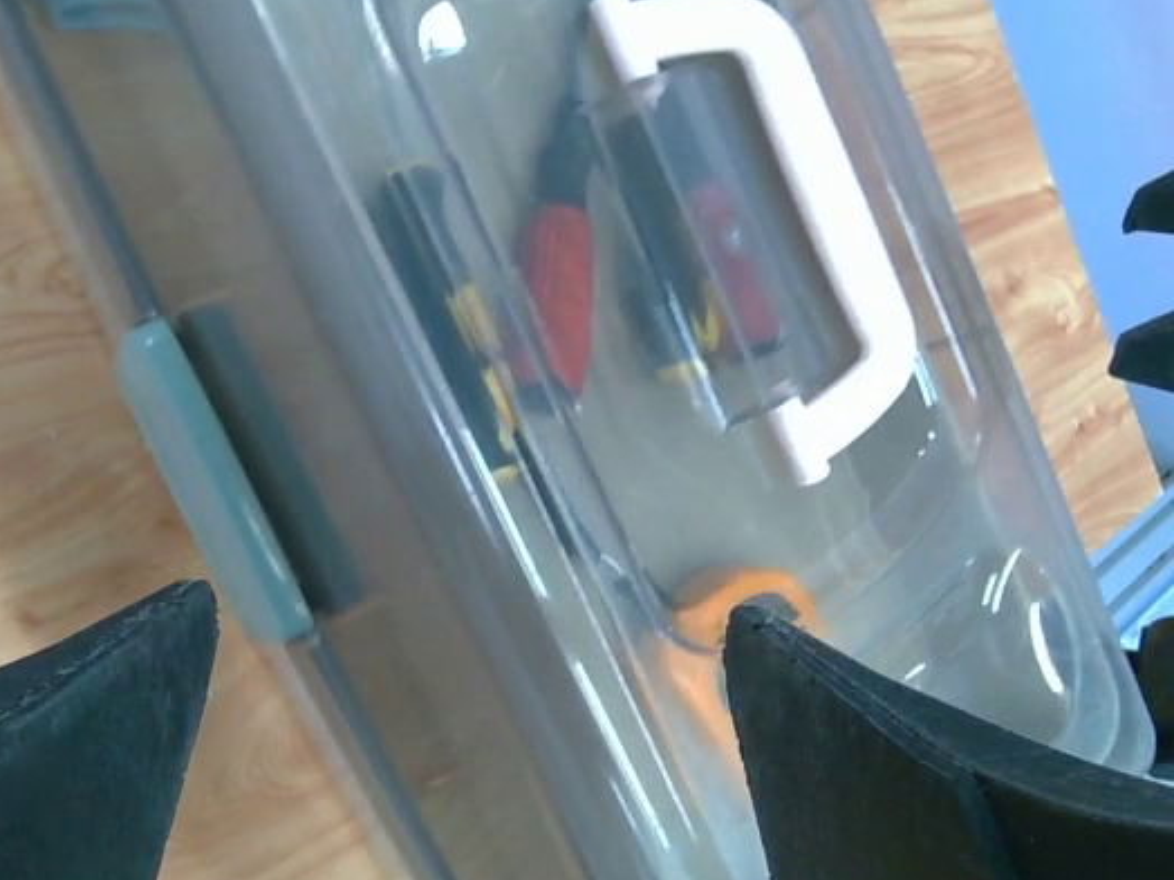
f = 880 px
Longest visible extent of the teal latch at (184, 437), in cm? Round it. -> 9 cm.
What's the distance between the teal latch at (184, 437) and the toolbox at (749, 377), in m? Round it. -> 0.14 m.
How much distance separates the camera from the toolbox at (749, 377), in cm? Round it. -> 21 cm.
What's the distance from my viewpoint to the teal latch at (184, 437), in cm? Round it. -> 22 cm.
